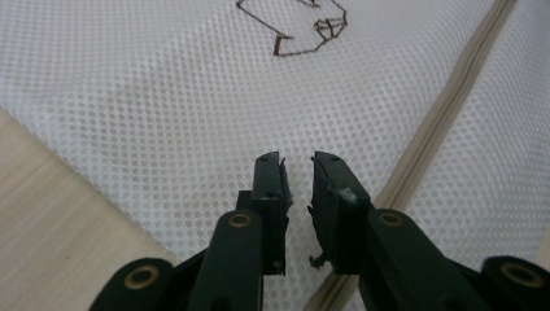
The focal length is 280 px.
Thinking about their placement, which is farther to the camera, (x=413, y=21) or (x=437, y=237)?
(x=413, y=21)

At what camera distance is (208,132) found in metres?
0.147

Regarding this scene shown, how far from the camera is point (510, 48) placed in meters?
0.175

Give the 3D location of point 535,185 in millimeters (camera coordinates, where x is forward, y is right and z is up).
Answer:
(150, 139, -16)

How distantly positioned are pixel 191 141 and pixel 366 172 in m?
0.088

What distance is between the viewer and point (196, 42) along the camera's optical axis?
0.166 meters

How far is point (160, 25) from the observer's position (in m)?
0.169

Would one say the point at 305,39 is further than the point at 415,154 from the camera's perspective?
Yes

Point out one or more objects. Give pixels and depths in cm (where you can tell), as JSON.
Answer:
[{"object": "mesh", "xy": [162, 97]}, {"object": "zipper", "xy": [441, 110], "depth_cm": 15.8}]

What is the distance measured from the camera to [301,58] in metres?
0.172

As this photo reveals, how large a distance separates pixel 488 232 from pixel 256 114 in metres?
0.123

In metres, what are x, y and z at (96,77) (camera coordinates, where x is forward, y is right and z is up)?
(0.151, -0.096, 0.042)

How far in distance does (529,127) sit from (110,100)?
9.16 inches

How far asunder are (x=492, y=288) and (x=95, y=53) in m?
0.196

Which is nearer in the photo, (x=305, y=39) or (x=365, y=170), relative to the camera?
(x=365, y=170)

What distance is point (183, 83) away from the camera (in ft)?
0.514

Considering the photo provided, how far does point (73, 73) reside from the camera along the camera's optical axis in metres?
0.151

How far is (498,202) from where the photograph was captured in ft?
0.461
